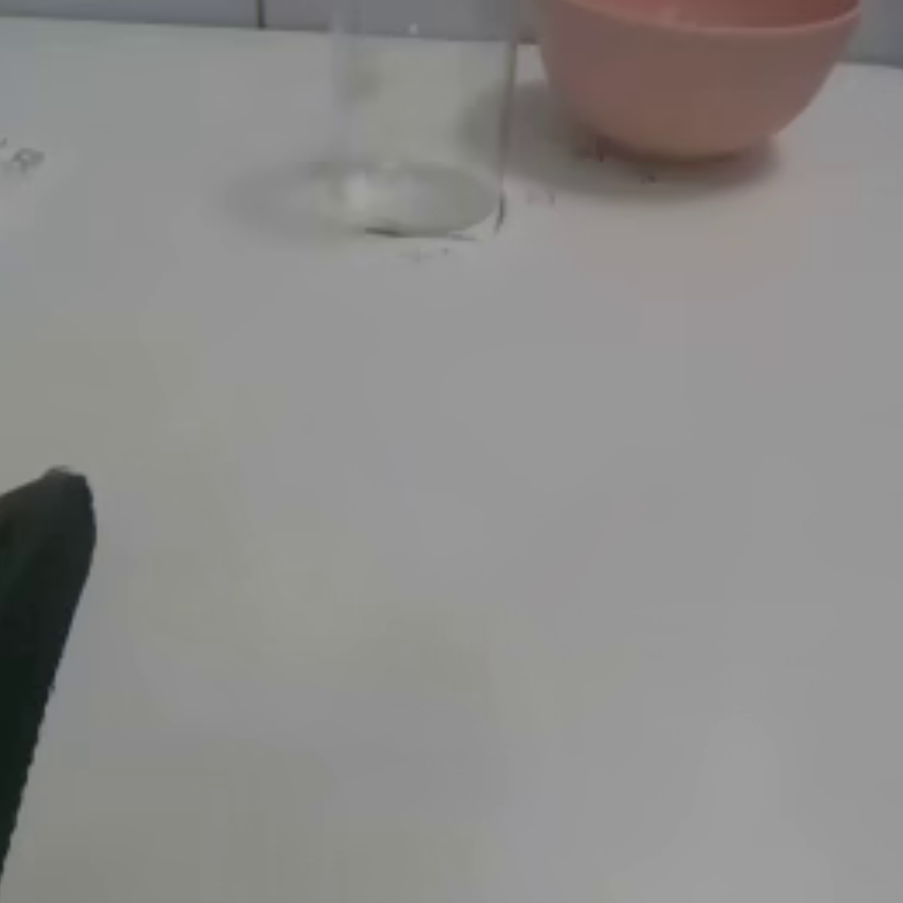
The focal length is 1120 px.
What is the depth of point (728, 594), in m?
0.31
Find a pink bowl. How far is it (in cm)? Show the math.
Location: (677, 91)
Edges: (542, 51), (839, 51)
Size in pixels = 839 − 542 = 297 px
Physical size ≈ 12.4 cm
Distance = focal length × physical size / size in pixels = 1120 × 12.4 / 297 = 46.8 cm
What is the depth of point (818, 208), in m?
0.49
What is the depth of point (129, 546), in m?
0.32
